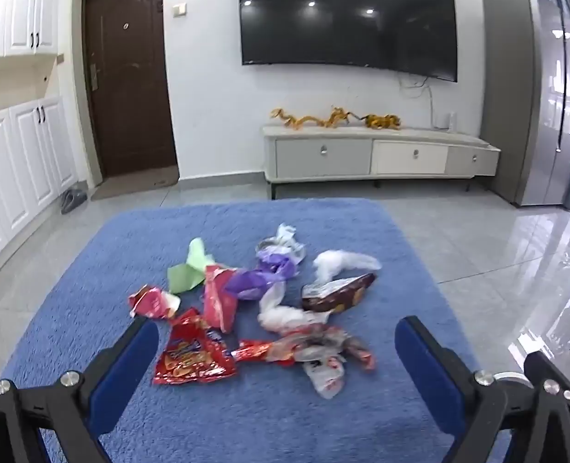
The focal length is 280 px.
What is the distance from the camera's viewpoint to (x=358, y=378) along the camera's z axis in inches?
8.85

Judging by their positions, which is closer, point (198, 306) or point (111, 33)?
point (198, 306)

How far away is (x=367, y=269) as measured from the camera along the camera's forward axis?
0.35 meters

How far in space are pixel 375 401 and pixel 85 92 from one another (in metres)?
2.83

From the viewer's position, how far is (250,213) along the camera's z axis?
1.644 ft

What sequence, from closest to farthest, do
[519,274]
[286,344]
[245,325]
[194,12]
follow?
1. [286,344]
2. [245,325]
3. [519,274]
4. [194,12]

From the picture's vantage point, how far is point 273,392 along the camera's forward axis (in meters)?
0.22

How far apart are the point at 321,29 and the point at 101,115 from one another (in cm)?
199.2

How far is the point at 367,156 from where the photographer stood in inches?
63.48

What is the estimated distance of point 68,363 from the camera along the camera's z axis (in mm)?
221

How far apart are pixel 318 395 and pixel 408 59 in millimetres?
1998

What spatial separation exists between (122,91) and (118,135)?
1.358 ft

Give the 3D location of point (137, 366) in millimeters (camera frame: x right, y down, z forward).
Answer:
(-53, 49, 83)

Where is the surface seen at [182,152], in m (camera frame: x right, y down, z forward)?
(-0.681, -0.529, 1.755)

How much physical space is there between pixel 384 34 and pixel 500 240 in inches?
56.34

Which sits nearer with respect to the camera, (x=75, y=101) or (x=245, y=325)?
(x=245, y=325)

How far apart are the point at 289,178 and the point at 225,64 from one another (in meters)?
0.82

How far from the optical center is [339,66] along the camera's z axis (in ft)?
5.11

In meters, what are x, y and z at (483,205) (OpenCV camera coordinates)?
(1.371, -0.184, 1.597)

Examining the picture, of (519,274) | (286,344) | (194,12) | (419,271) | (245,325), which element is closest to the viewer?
(286,344)

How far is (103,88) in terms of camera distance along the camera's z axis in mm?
1894

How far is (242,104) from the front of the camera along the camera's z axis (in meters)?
1.62
